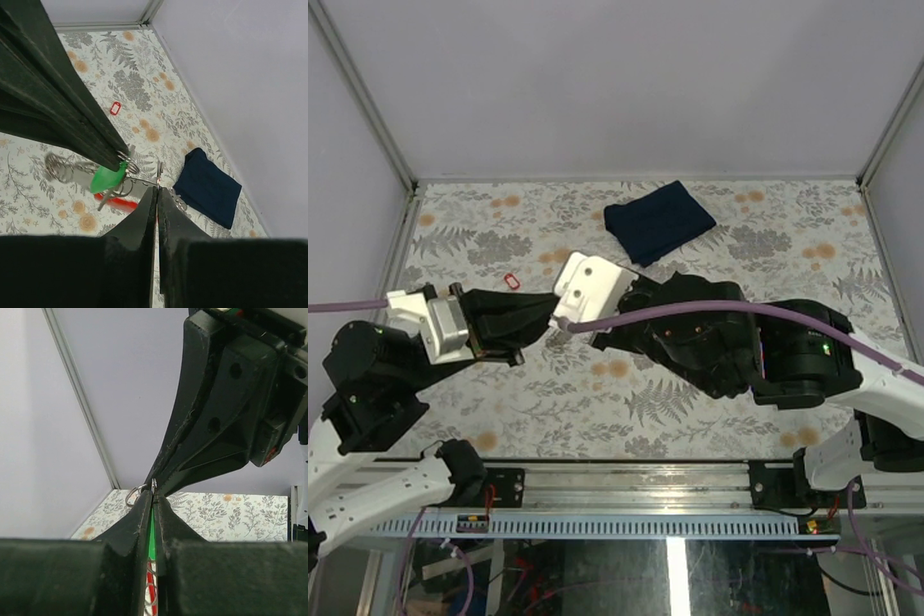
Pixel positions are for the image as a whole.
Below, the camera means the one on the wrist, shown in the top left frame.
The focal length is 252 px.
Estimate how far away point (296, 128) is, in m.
0.693
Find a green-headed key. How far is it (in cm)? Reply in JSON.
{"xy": [107, 178], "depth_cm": 13.0}
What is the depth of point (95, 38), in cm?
75.9
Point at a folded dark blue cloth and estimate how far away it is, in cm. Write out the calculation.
Pixel: (207, 185)
Opposite edges: (183, 166), (234, 214)
Apparent size = √((234 − 183)² + (214 − 166)²) = 70 px
Actual size ≈ 22.2 cm
Distance from the camera = focal length × actual size ÷ apparent size = 252 × 22.2 ÷ 70 = 79.9 cm
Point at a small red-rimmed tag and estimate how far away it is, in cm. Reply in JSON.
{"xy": [115, 109], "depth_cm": 70.7}
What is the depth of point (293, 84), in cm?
65.9
